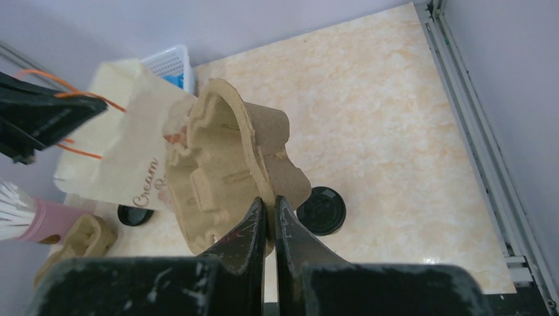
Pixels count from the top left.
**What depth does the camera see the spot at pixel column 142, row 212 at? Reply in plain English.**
Somewhere near 736 mm.

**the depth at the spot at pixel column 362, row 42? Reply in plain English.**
It's roughly 753 mm from the lens.

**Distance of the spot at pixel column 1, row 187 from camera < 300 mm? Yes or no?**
no

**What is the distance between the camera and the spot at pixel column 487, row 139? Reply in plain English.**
It's 573 mm away.

